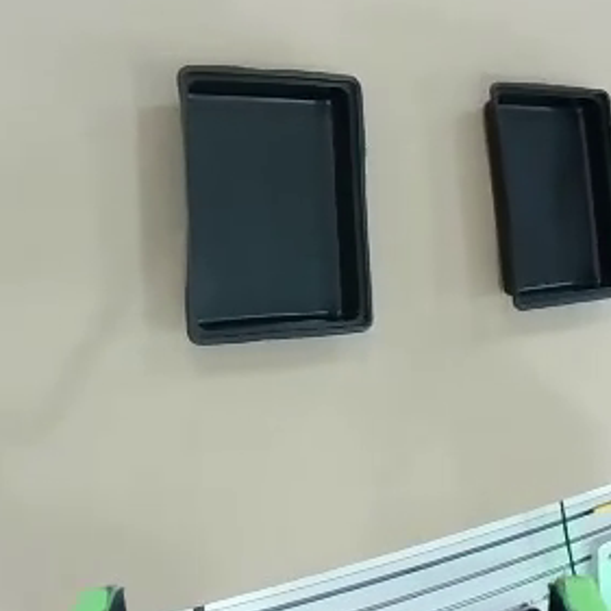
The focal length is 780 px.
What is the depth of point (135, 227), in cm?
52.2
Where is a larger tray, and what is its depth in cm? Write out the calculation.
Position in the image: (275, 203)
Endpoints: (271, 70), (279, 337)
Apparent span = √((279 - 271)² + (337 - 70)²) = 267 px
Actual span ≈ 19.1 cm
Depth = focal length · actual span / apparent span = 780 · 19.1 / 267 = 55.8 cm
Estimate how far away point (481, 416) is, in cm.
65.6
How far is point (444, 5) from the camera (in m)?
0.613
